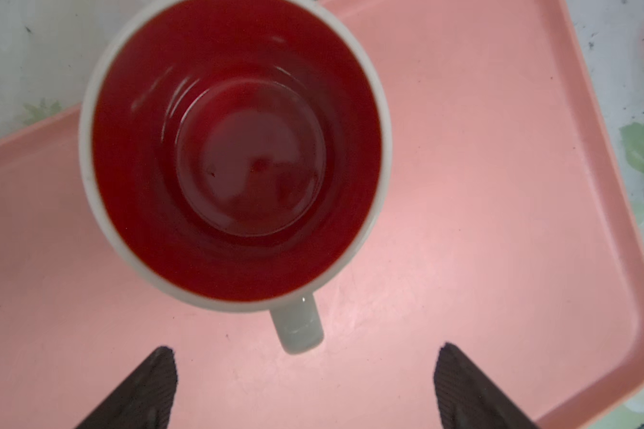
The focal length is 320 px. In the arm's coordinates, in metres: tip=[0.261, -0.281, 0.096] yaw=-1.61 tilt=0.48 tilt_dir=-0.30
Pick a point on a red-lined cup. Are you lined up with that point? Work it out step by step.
Red-lined cup: at (237, 134)
Spot straight below the gripper: (297, 341)
Offset right in the picture ≈ -0.023 m
Offset up in the picture ≈ 0.073 m
Picture right, in the arm's axes = (cos(yaw), sin(yaw)) = (cos(-1.61), sin(-1.61)) = (-0.039, -0.999)
Picture up, in the arm's axes = (-sin(yaw), cos(yaw)) = (0.999, -0.039)
Move = offset right × picture right + offset up × picture up = -0.023 × (-0.039, -0.999) + 0.073 × (0.999, -0.039) = (0.074, 0.020) m
Goal = tip + move = (0.261, -0.281) + (0.074, 0.020) = (0.335, -0.261) m
Distance to move = √(0.074² + 0.020²) = 0.077 m
Lined up (within 0.02 m)? 0.077 ≥ 0.02, so no
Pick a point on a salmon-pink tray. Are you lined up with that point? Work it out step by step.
Salmon-pink tray: at (10, 319)
Spot straight below the gripper: (297, 341)
Offset right in the picture ≈ -0.131 m
Offset up in the picture ≈ -0.010 m (as if seen from straight overhead; perspective puts the point's pixel above the landing spot)
Picture right, in the arm's axes = (cos(yaw), sin(yaw)) = (cos(-1.61), sin(-1.61)) = (-0.039, -0.999)
Picture up, in the arm's axes = (-sin(yaw), cos(yaw)) = (0.999, -0.039)
Move = offset right × picture right + offset up × picture up = -0.131 × (-0.039, -0.999) + (-0.010) × (0.999, -0.039) = (-0.005, 0.131) m
Goal = tip + move = (0.261, -0.281) + (-0.005, 0.131) = (0.256, -0.150) m
Distance to move = √((-0.005)² + 0.131²) = 0.131 m
Lined up (within 0.02 m)? 0.131 ≥ 0.02, so no
